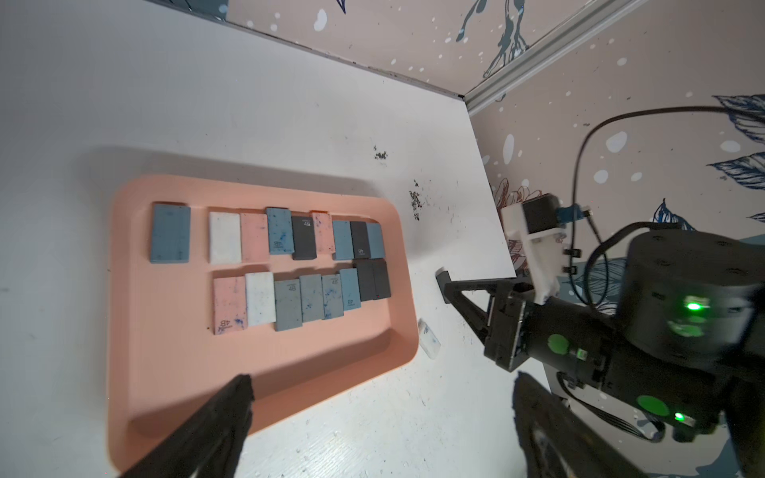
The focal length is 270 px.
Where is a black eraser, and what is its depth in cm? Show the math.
Position in the image: (304, 234)
Edges: (303, 216), (304, 260)
Span in the image = sqrt((304 - 303)^2 + (260 - 216)^2) = 44 px
True span: about 4.5 cm
Distance from the camera = focal length * true span / span in the image = 270 * 4.5 / 44 = 27.6 cm
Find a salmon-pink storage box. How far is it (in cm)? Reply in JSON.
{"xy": [171, 364], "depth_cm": 20.9}
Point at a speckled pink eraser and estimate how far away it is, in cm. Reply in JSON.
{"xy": [229, 296], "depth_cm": 23.5}
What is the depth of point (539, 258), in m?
0.24
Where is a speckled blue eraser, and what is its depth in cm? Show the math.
Position in the image: (171, 221)
Edges: (169, 263), (172, 205)
Span in the image = sqrt((172 - 169)^2 + (263 - 205)^2) = 58 px
True span: about 4.5 cm
Distance from the camera = focal length * true span / span in the image = 270 * 4.5 / 58 = 20.9 cm
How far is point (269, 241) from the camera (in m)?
0.27
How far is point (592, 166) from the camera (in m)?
0.54
